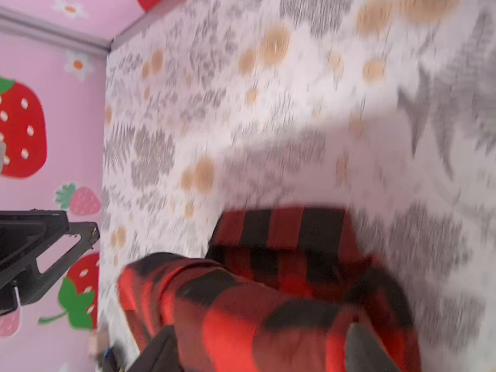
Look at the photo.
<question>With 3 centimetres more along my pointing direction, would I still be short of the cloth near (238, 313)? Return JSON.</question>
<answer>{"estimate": true}</answer>
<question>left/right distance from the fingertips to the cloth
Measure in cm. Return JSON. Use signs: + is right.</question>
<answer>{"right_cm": -1.2}</answer>
